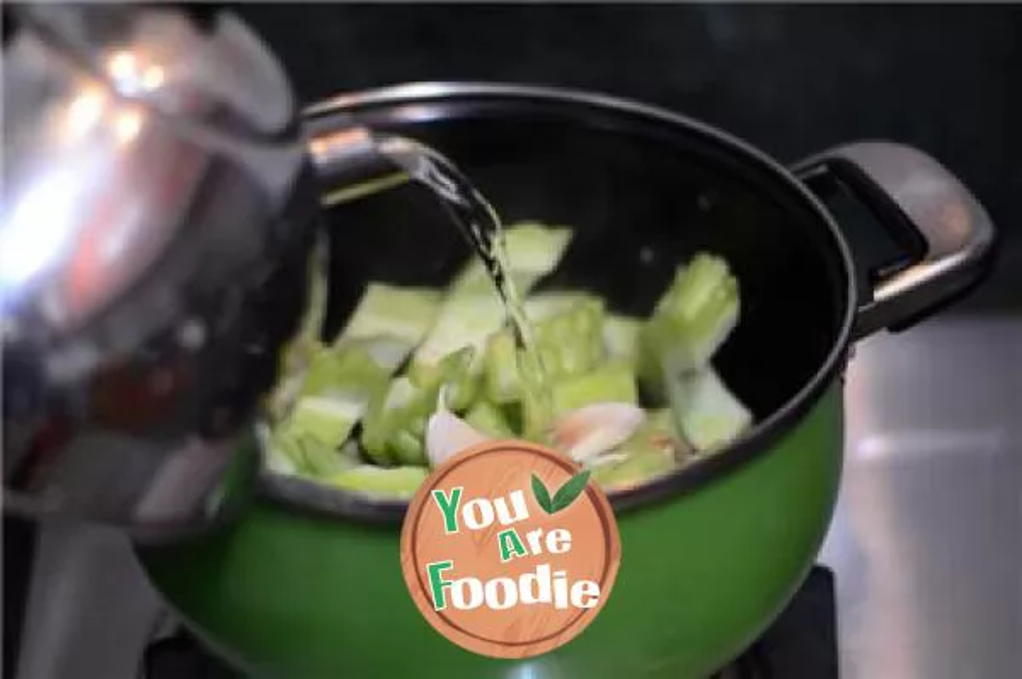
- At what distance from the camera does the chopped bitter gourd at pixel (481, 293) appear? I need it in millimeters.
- 920 millimeters
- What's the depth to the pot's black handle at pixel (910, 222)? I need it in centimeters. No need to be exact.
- 84 centimeters
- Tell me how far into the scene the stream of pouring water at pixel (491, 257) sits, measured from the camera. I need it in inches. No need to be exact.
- 35 inches
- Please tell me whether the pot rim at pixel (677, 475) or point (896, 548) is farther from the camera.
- point (896, 548)
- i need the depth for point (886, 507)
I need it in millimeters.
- 952 millimeters
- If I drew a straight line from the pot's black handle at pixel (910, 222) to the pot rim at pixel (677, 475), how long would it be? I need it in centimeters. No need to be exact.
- 16 centimeters
